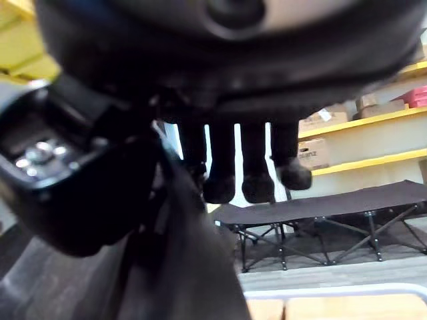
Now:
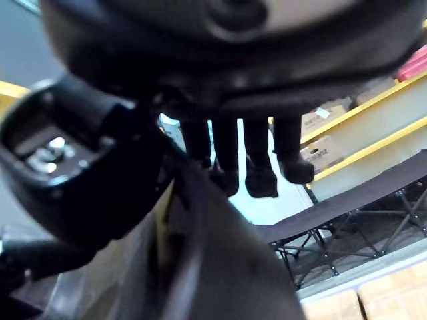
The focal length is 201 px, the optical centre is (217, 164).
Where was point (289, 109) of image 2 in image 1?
on the gripper
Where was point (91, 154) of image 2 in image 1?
moved
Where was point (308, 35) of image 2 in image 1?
on the gripper
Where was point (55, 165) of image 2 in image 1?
moved
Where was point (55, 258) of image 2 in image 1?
out of view
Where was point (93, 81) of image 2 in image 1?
on the gripper
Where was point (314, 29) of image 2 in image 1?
on the gripper
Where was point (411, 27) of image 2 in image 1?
on the gripper
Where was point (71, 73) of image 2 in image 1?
on the gripper
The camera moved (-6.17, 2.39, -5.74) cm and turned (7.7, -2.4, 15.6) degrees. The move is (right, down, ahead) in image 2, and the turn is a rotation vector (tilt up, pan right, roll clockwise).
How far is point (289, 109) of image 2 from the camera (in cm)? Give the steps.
Same point in image 1: it moves with the camera, so can't triangulate
Estimated depth ≈ 7.1 cm
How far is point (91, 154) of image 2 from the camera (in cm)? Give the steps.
Same point in image 1: it moved, so can't triangulate
Estimated depth ≈ 6.0 cm
